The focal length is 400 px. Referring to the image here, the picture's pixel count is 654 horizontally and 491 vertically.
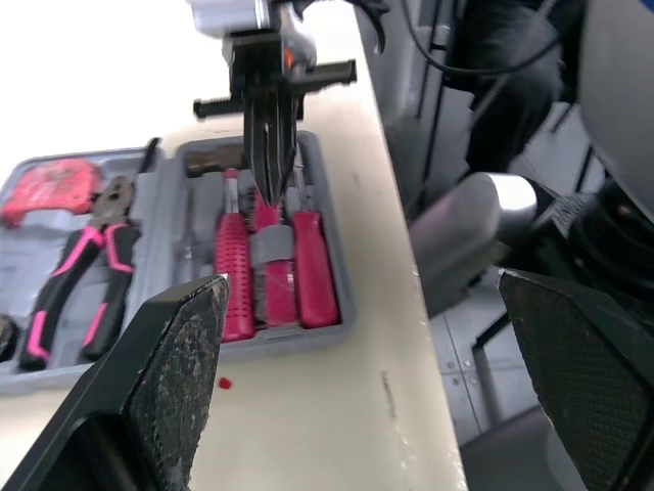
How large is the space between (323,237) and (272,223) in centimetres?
3.5

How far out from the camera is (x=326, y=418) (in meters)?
0.198

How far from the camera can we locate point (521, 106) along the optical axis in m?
0.886

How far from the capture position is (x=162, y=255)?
253mm

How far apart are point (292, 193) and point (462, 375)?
788mm

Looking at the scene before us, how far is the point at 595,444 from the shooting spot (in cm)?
6.9

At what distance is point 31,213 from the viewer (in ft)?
0.927

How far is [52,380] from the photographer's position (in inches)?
8.10

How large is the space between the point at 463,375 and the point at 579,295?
0.927 m

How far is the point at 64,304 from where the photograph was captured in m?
0.233

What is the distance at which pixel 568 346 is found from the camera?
7.6cm

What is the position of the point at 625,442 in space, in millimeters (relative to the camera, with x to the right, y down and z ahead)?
(46, 31, 62)

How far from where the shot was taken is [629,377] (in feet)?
0.199

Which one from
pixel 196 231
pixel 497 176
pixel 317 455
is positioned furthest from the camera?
pixel 497 176

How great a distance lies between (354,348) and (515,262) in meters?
0.242

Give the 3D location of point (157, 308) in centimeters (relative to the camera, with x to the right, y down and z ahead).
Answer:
(-3.2, 1.2, 7.3)

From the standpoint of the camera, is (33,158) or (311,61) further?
(33,158)

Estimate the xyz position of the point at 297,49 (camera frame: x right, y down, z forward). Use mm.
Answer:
(-19, -113, 232)

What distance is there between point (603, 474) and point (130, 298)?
9.02 inches

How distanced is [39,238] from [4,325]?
7.0cm

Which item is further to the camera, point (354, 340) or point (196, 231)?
point (196, 231)

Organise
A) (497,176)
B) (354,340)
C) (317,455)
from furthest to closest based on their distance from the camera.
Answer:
(497,176)
(354,340)
(317,455)
